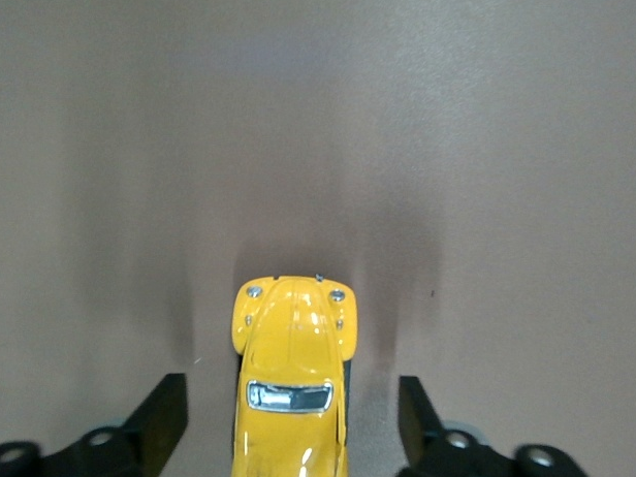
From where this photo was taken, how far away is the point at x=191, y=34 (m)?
Approximately 0.151 meters.

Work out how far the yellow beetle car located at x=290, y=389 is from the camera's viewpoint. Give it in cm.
That's 13.0 centimeters.

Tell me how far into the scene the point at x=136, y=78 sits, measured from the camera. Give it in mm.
Its depth is about 152 millimeters.

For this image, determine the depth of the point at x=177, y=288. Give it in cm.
15.8 centimeters.

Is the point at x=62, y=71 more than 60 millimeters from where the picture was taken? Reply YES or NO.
YES

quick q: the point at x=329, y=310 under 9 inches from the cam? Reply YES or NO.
YES

